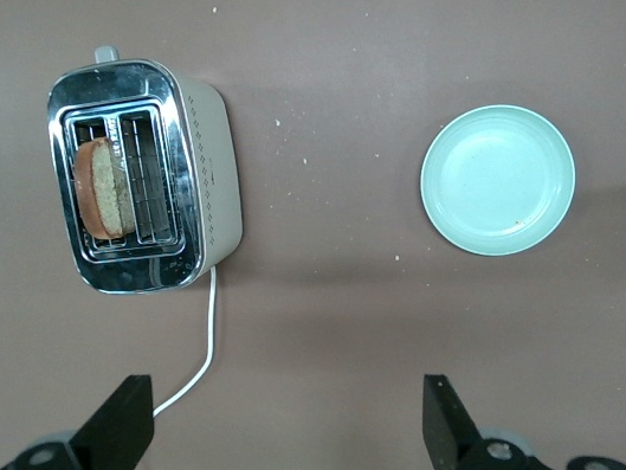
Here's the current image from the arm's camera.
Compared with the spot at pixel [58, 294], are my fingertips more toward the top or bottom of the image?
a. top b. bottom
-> b
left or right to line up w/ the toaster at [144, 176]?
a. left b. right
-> a
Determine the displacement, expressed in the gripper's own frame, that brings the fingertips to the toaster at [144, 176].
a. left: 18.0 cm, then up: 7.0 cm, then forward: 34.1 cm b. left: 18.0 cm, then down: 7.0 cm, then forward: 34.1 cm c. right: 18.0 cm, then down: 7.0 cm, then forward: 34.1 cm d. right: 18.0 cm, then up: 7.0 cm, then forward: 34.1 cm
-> a
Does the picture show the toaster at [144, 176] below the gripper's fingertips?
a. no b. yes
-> a
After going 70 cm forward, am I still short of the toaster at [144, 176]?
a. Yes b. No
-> b
